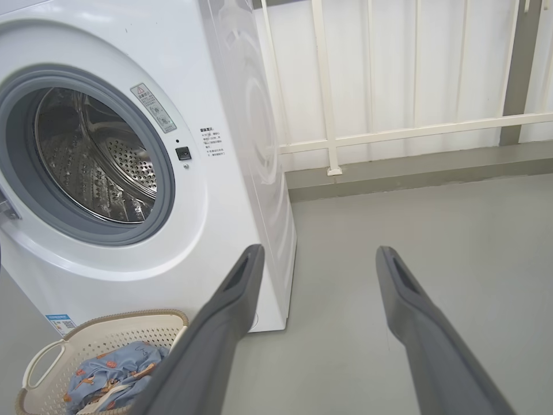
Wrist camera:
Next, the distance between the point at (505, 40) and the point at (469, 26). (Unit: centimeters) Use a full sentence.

The estimated distance from the point at (469, 26) to the point at (505, 40) is 15.8 cm.

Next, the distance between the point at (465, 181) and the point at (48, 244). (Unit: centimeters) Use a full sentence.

The estimated distance from the point at (48, 244) to the point at (465, 181) is 134.0 cm.

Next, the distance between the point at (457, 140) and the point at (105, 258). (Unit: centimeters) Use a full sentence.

The estimated distance from the point at (105, 258) to the point at (457, 140) is 138.2 cm.

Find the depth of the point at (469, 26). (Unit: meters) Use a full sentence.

From where the picture was taken, the point at (469, 26) is about 0.976 m away.

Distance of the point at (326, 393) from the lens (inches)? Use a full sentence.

Relative to the camera, the point at (326, 393) sits at a depth of 19.7 in.

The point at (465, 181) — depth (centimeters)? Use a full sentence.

The distance between the lens and the point at (465, 181) is 108.3 cm.

